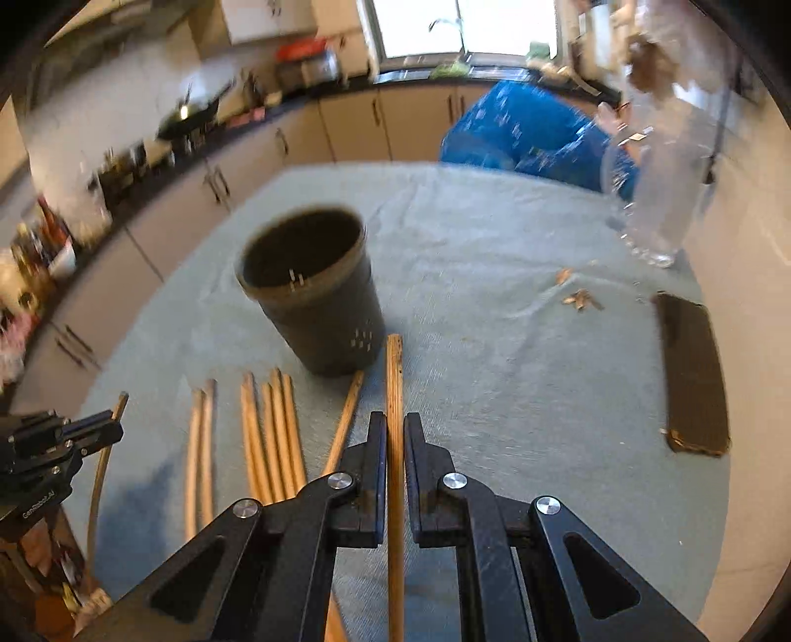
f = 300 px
<question>Which half of the photo could you skip when looking for the part of the blue plastic bag located at column 517, row 128, right or left?</question>
<answer>left</answer>
<question>Say someone nudges the blue plastic bag located at column 517, row 128 straight away from the middle of the picture. Would it slide right or left?</question>
<answer>right</answer>
